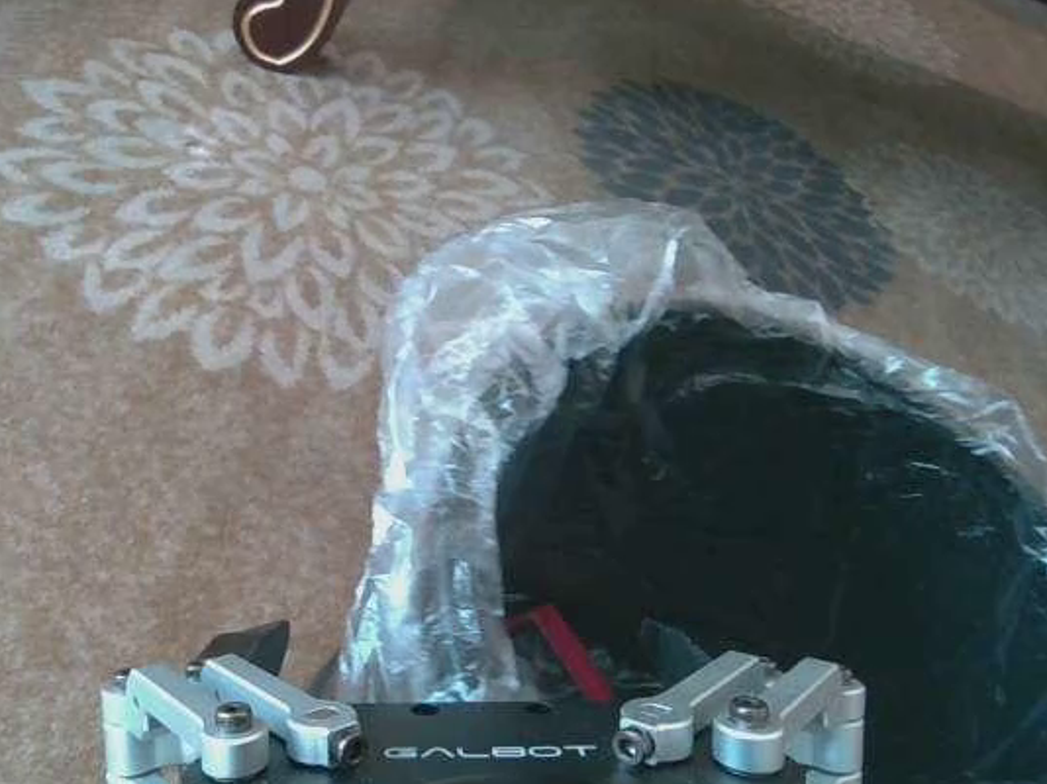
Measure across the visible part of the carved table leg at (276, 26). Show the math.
True size: about 9.6 cm
Edge pixels: (232, 26), (336, 26)
Size in the image = 336 - 232 = 104 px
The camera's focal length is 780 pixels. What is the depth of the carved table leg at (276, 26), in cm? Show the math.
Depth = focal length * true size / size in the image = 780 * 9.6 / 104 = 72.0 cm
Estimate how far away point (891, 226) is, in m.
0.879
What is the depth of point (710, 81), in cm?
95.9
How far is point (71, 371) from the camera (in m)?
0.480
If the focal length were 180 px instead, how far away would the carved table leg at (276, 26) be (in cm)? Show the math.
Depth = focal length * true size / size in the image = 180 * 9.6 / 104 = 16.6 cm
